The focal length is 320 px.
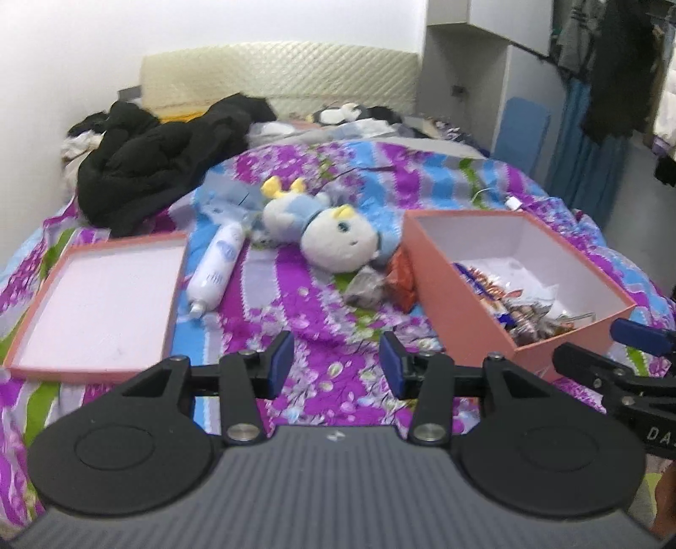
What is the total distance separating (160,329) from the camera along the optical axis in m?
0.424

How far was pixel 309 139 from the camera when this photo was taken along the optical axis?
3.163 ft

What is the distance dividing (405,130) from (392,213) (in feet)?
2.921

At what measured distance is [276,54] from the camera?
5.369 feet

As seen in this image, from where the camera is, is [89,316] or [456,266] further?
[456,266]

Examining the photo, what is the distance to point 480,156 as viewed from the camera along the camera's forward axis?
1.267 meters

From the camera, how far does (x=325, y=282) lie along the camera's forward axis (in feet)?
1.817

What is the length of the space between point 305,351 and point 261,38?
2.010m

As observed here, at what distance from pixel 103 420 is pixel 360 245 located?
0.500 meters

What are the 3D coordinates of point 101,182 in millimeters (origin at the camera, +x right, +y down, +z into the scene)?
(-603, -209, 617)

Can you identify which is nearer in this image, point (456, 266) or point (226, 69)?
point (456, 266)

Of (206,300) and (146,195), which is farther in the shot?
(146,195)

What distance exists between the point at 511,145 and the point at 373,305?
182.9 cm

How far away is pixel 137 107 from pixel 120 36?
122.0cm

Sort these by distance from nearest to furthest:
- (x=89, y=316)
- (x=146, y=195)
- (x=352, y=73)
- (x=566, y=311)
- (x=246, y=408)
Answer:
(x=246, y=408), (x=89, y=316), (x=566, y=311), (x=146, y=195), (x=352, y=73)

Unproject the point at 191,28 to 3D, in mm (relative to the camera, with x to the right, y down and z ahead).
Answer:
(-931, -1507, 1420)

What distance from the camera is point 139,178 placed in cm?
67.2

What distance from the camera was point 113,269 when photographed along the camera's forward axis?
1.737 ft

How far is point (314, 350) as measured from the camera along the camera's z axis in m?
0.424

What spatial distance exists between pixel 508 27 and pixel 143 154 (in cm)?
212.2

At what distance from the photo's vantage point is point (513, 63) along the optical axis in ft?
5.015

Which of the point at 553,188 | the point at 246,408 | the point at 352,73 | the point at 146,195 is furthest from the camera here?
the point at 553,188

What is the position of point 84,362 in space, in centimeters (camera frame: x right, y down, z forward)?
(-38.4, 14.8, 34.5)
